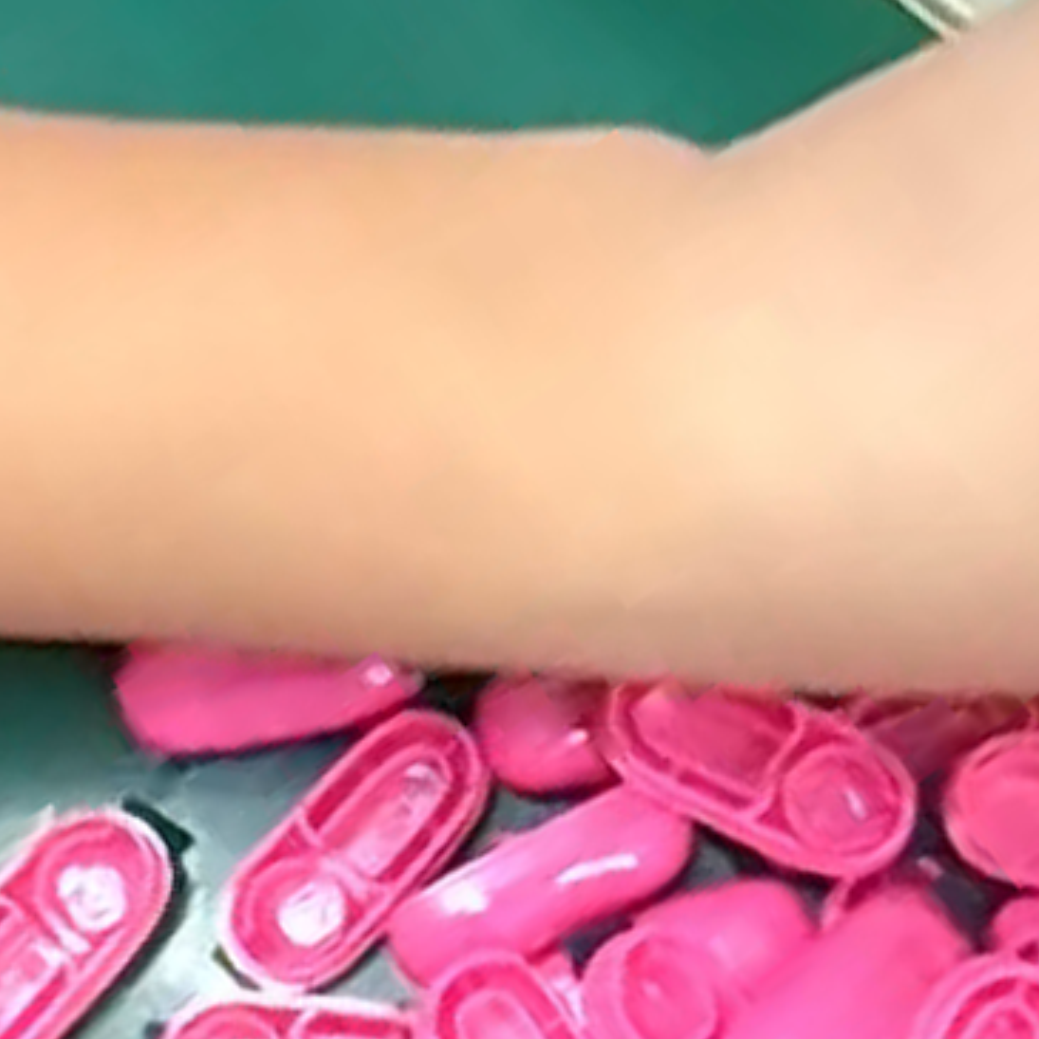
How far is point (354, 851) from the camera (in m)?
0.232
